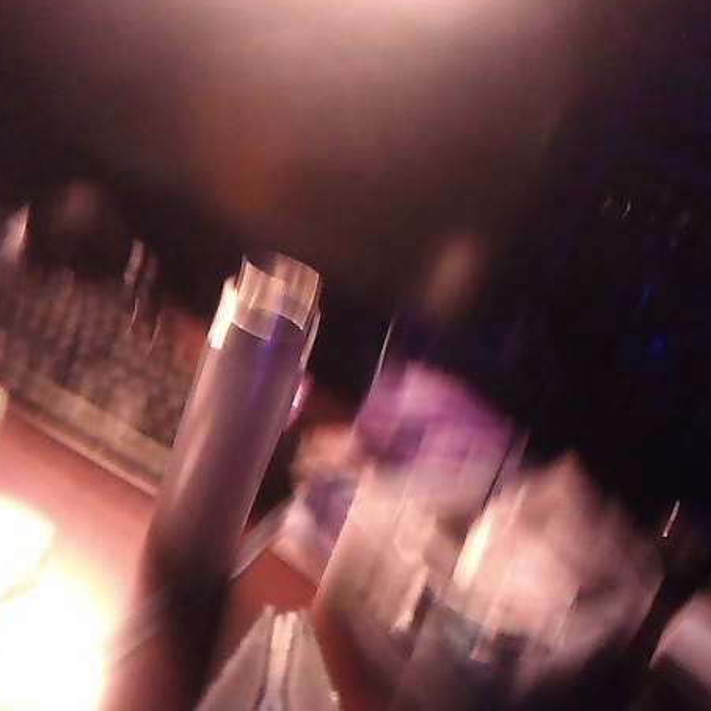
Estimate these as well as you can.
Prompt: Measure the sideways offset of the white bottle at (x=231, y=413) from the jaws. Use a full sentence.
Response: Centering the tool tip on the white bottle at (x=231, y=413) calls for a sideways translation of 7.2 cm to the left.

Prompt: What is the remaining forward travel for the fingers to reach the white bottle at (x=231, y=413)? Use a full sentence.
Response: The along-axis distance from the fingertips to the white bottle at (x=231, y=413) works out to 31.1 cm.

